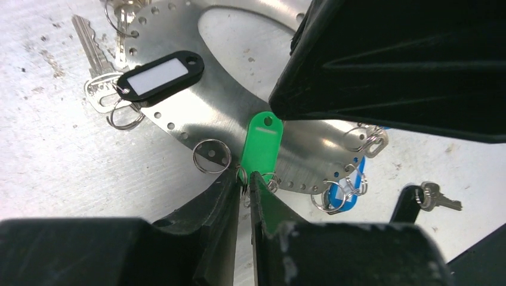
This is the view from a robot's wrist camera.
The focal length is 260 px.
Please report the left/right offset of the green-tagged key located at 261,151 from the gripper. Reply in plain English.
Roughly 1.1 cm to the right for the green-tagged key located at 261,151.
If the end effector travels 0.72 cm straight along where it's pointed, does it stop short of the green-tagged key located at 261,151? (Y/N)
Y
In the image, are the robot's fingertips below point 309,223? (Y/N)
N.
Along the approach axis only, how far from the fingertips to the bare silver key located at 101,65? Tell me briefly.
4.3 cm ahead.
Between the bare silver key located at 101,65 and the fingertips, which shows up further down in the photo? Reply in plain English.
In the photo, the fingertips appear further down.
